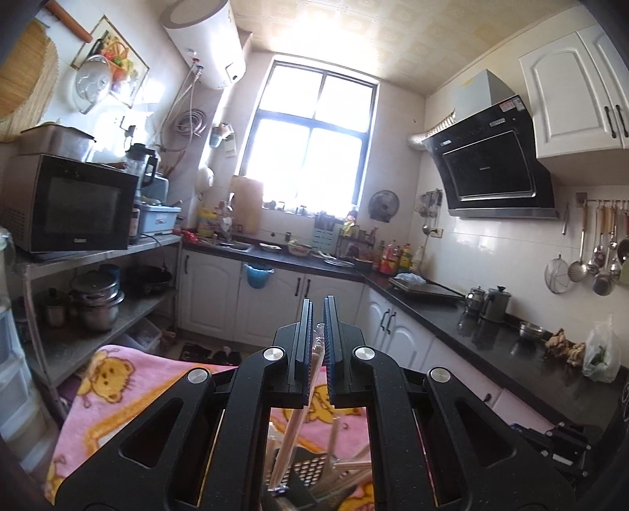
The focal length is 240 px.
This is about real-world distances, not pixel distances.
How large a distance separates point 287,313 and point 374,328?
1.898 feet

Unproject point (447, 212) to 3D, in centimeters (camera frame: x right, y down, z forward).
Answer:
(102.8, -29.4, 165.0)

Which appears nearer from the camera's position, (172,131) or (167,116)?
(167,116)

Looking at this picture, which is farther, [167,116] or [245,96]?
[245,96]

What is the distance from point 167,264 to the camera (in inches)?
54.64

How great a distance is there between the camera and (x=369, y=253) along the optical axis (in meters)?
2.027

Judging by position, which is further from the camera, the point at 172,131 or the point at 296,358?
the point at 172,131

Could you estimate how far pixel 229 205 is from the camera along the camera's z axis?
1649 mm

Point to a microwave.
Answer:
(66, 204)

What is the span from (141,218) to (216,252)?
572 millimetres

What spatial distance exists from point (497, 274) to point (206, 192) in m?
2.212

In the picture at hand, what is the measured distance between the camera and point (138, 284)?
109.2cm

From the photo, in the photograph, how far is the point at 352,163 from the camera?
218.3cm

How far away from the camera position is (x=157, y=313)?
4.513 ft

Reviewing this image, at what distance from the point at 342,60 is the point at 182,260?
2.308 metres

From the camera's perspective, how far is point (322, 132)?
2123mm

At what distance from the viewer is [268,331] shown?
1.572 metres

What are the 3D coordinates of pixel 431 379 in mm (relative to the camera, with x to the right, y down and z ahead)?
(36, 40, 61)
